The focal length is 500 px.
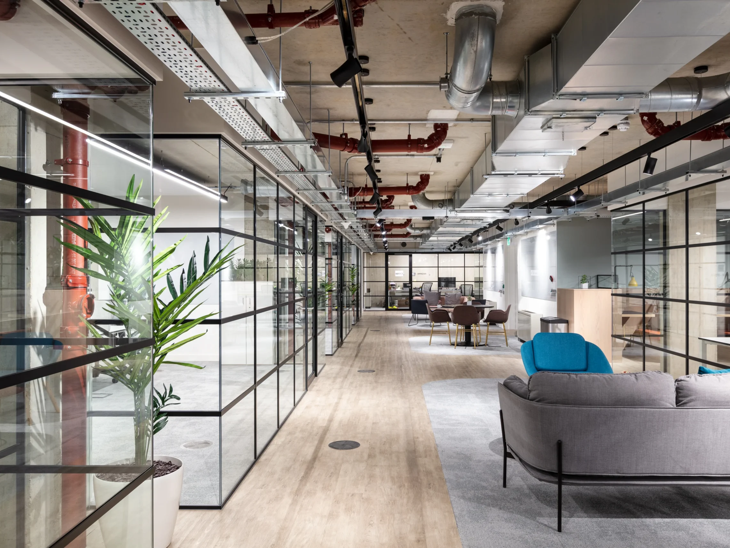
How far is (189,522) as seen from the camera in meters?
3.09

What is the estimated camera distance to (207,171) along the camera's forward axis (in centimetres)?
322

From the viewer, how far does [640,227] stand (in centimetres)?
685

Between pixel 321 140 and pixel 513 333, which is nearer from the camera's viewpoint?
pixel 321 140

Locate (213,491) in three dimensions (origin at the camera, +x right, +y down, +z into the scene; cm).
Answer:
(-99, 142, 332)

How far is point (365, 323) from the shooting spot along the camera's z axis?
52.9 feet

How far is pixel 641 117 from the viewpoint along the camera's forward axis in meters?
4.69

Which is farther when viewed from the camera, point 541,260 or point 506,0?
point 541,260

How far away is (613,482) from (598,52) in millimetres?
2351

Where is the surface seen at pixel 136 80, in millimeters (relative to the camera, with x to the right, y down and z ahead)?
(-962, -816, 2144)

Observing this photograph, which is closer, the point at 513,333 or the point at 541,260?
the point at 541,260

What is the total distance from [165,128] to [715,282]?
18.1ft

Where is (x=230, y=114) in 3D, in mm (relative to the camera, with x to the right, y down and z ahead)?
(-784, -934, 2959)

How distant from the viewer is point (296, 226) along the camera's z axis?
19.1 ft

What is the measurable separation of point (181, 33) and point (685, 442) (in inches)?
129

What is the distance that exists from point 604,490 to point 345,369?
5.20 m

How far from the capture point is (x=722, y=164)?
452cm

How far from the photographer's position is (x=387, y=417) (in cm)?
531

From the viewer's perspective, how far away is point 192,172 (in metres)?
3.20

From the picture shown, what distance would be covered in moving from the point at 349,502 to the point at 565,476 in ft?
4.51

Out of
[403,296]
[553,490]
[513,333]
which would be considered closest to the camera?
[553,490]

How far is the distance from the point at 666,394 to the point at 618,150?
503 cm

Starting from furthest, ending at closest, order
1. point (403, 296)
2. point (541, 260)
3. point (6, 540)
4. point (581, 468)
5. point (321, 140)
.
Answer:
point (403, 296) > point (541, 260) > point (321, 140) > point (581, 468) > point (6, 540)
